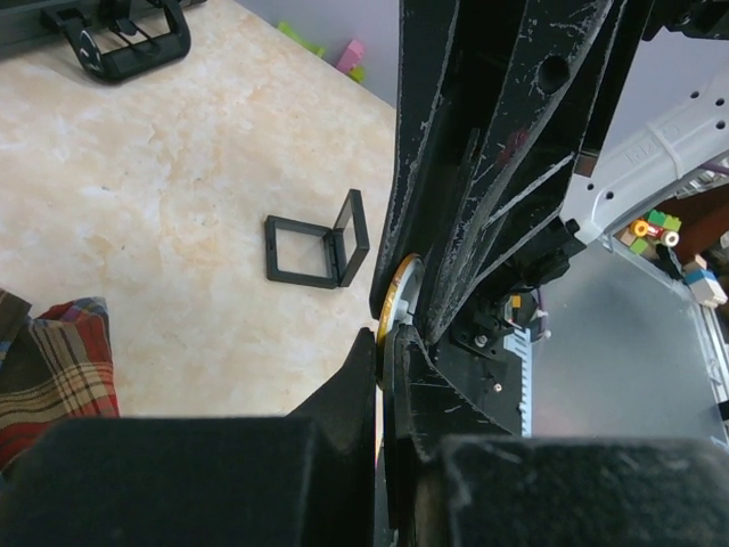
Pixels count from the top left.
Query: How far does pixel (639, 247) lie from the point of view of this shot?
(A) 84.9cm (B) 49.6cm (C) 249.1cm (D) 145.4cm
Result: A
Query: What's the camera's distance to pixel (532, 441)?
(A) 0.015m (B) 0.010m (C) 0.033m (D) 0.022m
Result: C
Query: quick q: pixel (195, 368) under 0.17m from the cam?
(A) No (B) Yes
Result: A
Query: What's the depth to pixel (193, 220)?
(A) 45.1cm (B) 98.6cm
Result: A
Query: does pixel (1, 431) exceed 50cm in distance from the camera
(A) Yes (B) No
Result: B
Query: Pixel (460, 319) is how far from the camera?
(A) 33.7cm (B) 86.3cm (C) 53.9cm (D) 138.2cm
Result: C
